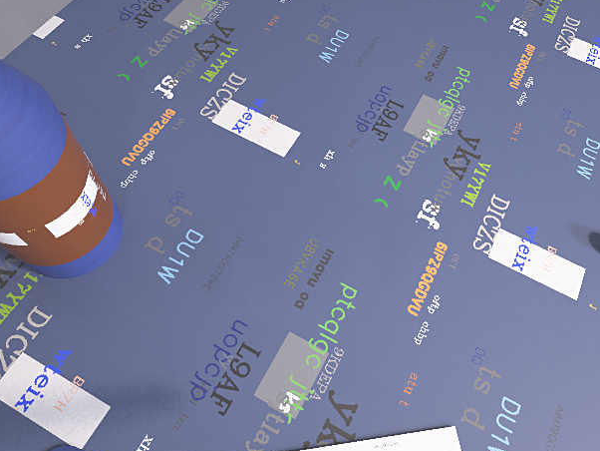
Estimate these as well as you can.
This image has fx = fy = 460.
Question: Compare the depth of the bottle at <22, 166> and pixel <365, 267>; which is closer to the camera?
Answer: the bottle at <22, 166>

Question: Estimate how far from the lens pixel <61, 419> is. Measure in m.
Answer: approx. 0.177 m

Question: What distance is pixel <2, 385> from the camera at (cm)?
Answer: approx. 18.2 cm

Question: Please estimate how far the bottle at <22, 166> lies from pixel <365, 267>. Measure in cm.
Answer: approx. 14.0 cm

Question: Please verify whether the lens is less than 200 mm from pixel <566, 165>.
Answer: no

